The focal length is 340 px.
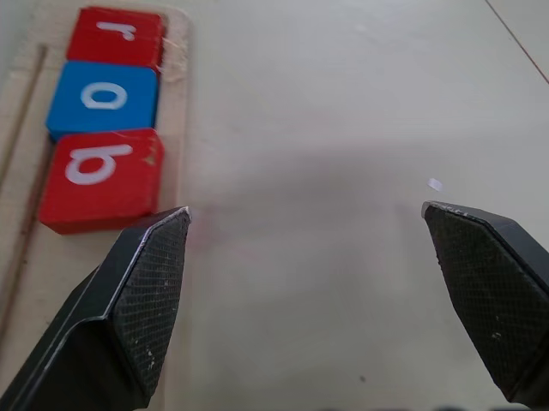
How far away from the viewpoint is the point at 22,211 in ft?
0.326

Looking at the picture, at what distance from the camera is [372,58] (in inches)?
6.22

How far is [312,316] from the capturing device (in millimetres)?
100

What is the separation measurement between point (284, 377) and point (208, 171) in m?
0.068

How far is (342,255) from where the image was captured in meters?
0.109

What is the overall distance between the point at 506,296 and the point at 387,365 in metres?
0.039

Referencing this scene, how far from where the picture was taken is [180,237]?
9.6cm

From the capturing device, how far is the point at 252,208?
0.114 m

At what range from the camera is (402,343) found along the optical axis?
0.093m

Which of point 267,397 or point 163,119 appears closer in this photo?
point 267,397

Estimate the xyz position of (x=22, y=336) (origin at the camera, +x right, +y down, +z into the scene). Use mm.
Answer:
(-64, 34, 86)

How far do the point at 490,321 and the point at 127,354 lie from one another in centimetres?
7.3

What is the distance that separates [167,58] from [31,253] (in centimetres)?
8.7

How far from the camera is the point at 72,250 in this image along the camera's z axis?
0.319ft

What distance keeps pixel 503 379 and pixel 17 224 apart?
0.127 meters

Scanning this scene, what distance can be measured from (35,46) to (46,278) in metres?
0.093

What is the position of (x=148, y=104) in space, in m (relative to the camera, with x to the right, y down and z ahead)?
(-0.043, -0.036, 0.119)

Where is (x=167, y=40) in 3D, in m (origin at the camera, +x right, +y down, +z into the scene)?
(-0.042, -0.068, 0.139)

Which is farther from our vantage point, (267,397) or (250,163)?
(250,163)

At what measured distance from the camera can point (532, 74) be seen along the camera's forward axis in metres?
0.171
